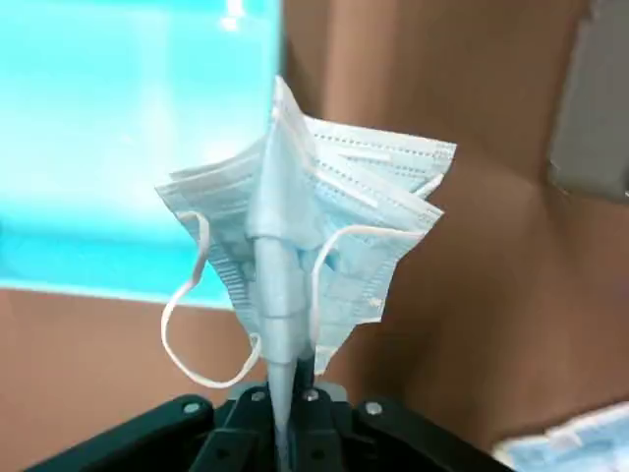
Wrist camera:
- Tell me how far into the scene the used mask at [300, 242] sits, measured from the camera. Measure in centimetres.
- That's 13.6cm.
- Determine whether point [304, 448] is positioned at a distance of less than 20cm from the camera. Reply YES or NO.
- YES
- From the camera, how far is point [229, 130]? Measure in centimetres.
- Depth: 34.7cm.
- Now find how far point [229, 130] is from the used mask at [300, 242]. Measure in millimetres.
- That's roughly 245mm.
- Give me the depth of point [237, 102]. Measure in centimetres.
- About 34.0cm.
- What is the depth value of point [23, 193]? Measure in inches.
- Point [23, 193] sits about 14.7in away.
